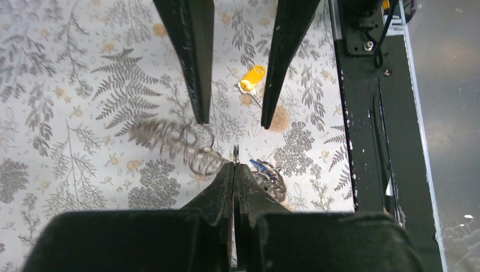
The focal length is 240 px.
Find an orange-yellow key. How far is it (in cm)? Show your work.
Pixel: (252, 79)
Endpoints: (241, 89), (264, 67)
Apparent span = √((264 - 241)² + (89 - 67)²) = 32 px
Physical span ≈ 5.2 cm
Depth = focal length × physical span / apparent span = 240 × 5.2 / 32 = 39.0 cm
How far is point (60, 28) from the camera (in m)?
0.365
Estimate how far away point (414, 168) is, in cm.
37.8
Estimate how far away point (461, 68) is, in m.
0.411
